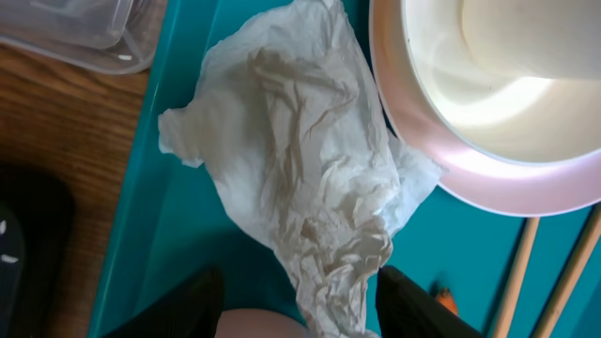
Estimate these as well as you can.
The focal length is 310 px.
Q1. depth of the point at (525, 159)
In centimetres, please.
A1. 13

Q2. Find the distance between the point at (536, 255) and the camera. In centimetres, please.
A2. 18

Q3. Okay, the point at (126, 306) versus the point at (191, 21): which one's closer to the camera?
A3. point at (191, 21)

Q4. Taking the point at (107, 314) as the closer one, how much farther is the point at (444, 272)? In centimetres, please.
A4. 3

